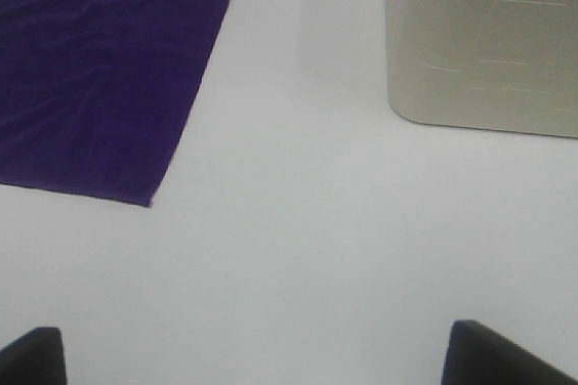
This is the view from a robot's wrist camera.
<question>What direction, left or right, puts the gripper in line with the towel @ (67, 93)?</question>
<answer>Should be left.</answer>
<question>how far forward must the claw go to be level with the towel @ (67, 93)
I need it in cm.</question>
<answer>Roughly 39.5 cm.</answer>
